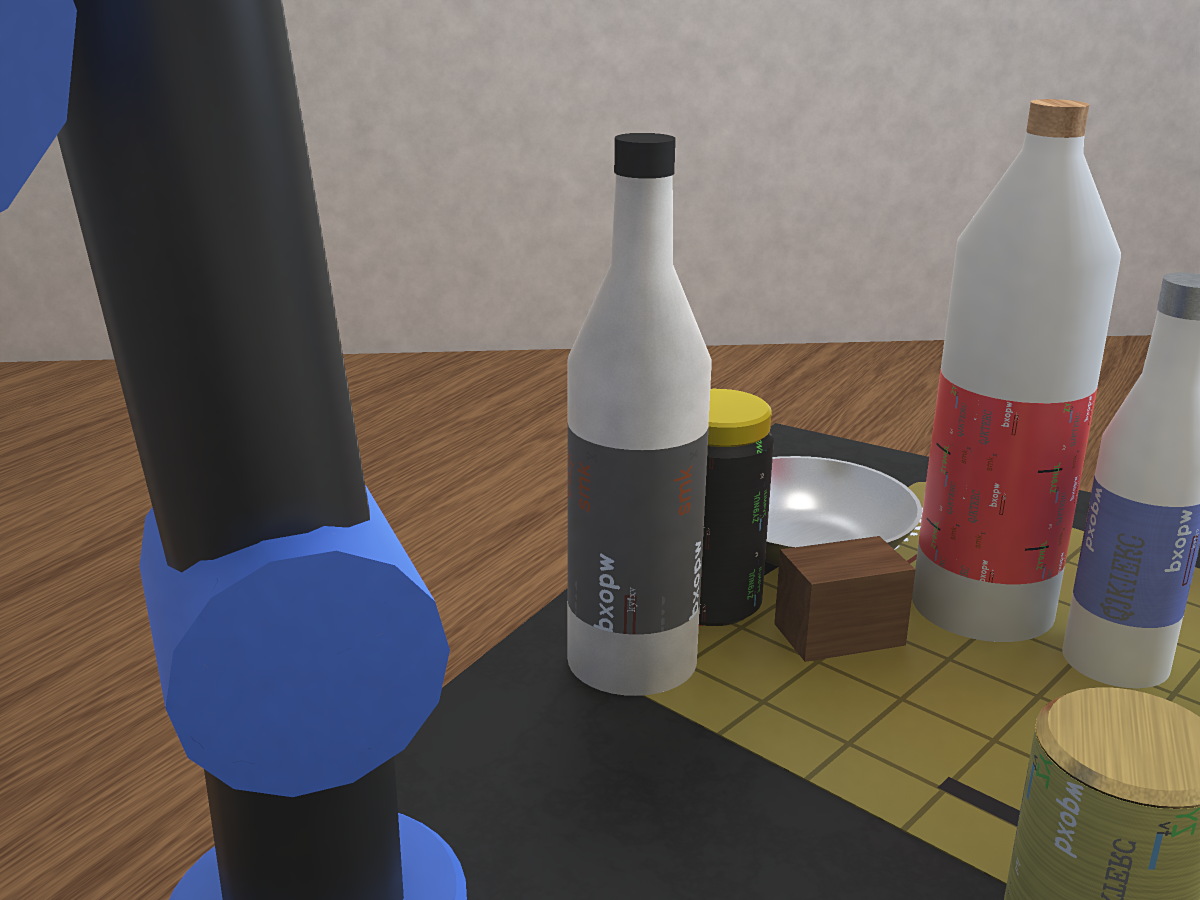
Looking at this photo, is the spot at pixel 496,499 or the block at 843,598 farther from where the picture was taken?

the spot at pixel 496,499

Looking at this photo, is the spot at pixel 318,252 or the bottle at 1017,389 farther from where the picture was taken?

the bottle at 1017,389

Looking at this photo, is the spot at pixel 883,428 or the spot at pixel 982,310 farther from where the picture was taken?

the spot at pixel 883,428

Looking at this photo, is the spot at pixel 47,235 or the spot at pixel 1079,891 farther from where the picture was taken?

the spot at pixel 47,235

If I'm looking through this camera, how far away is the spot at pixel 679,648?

694 mm

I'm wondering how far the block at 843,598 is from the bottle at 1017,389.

153 mm

